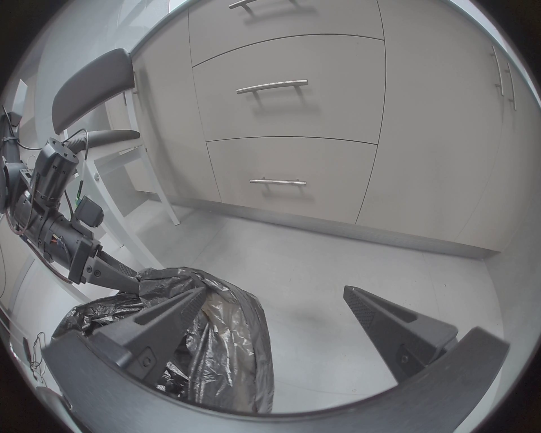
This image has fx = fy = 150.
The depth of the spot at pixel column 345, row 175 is 323 millimeters.
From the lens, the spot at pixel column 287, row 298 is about 351 millimeters away.
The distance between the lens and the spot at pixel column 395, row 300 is 293 millimeters.
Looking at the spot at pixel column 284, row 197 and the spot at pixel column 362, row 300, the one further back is the spot at pixel column 284, row 197.
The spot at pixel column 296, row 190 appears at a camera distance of 397 millimeters.
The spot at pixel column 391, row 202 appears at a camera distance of 310 millimeters.
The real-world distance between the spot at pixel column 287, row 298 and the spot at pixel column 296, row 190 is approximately 292 millimeters.
